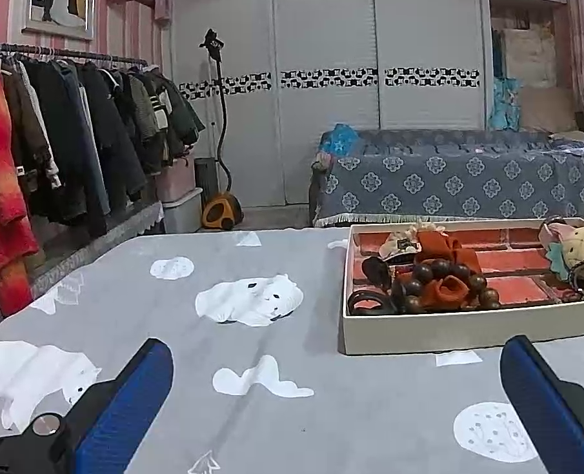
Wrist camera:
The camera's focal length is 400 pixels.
(1) Is the grey polar-bear bedspread at pixel [270, 452] nearer the camera than the spot at pixel [583, 244], or is it the reverse? Reply in plain English.
Solution: Depth-wise, of the grey polar-bear bedspread at pixel [270, 452] and the spot at pixel [583, 244], the nearer is the grey polar-bear bedspread.
(2) Depth estimate for the surface at [553, 234], please. Reply in plain English.
Solution: Measured from the camera, the surface at [553, 234] is 399 mm away.
(3) Tell which is farther away: the clothes rack at pixel [31, 129] or the blue-covered sofa at pixel [463, 181]. Reply in plain English.
Solution: Between the blue-covered sofa at pixel [463, 181] and the clothes rack at pixel [31, 129], the one that lies farther from the camera is the blue-covered sofa.
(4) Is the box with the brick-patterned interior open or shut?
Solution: The box is open, with its contents visible.
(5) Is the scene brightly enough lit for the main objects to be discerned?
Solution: Yes, it is adequately lit
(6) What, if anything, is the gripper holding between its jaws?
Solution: Nothing
